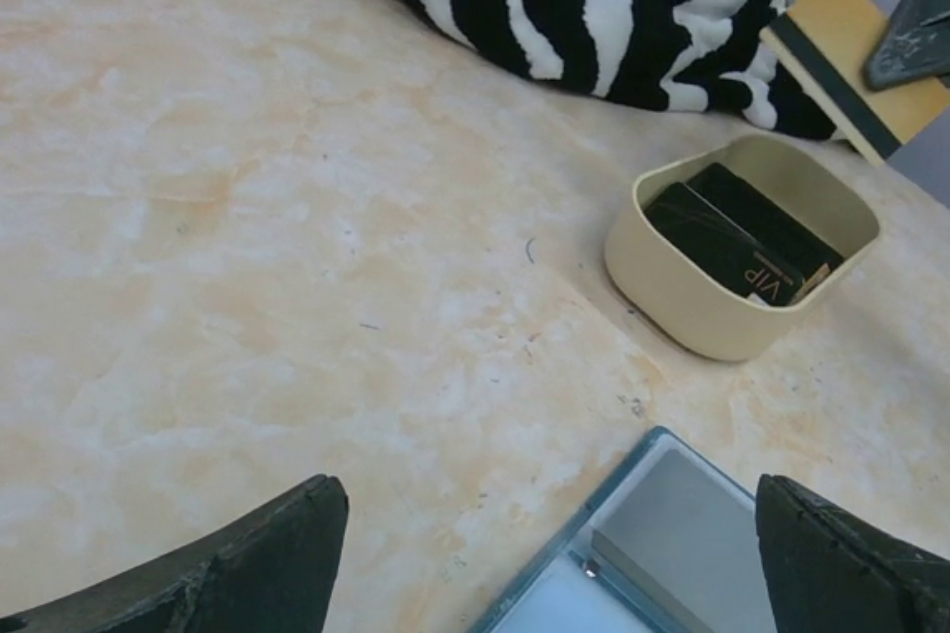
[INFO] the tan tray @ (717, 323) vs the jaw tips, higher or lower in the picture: Higher.
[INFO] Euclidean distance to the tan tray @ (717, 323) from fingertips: 20.6 cm.
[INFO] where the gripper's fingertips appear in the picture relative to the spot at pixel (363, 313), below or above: Below.
